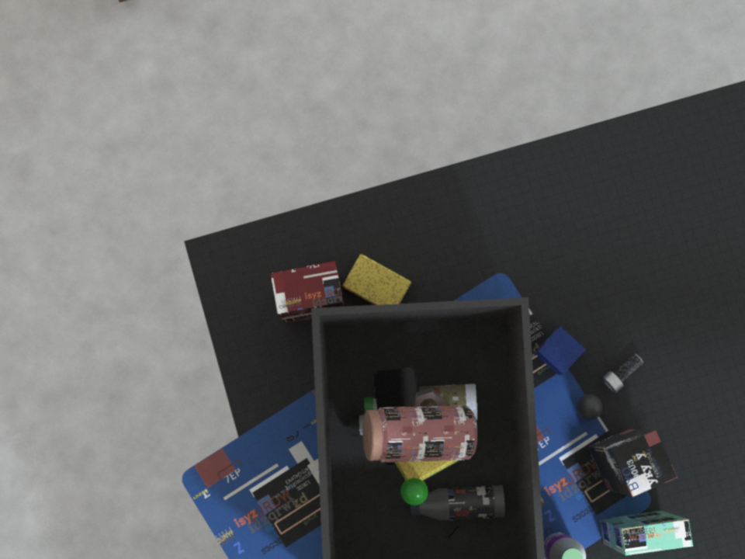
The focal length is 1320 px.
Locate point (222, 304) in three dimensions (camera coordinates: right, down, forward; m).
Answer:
(-0.233, 0.039, 2.039)

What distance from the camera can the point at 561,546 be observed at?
1890 mm

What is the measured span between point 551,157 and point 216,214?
1055 millimetres

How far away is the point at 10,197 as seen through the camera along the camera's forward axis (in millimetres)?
2916

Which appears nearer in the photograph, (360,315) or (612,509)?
(360,315)

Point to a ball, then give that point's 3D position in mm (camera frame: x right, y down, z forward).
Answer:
(589, 407), at (327, 192, 1982)

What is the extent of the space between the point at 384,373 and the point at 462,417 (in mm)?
159

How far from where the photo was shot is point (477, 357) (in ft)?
6.65

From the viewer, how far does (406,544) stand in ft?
6.55

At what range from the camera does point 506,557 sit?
6.543 ft

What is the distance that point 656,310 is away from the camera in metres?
2.04

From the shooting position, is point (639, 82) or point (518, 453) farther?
point (639, 82)

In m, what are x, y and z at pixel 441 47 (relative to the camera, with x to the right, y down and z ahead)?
(0.154, -0.520, 2.953)

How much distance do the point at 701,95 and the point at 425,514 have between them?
784 millimetres

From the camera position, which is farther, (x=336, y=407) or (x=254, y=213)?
(x=254, y=213)

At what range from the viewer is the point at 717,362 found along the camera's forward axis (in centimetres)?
203.0

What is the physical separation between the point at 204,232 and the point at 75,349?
38.0 centimetres

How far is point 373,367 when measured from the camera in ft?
6.64
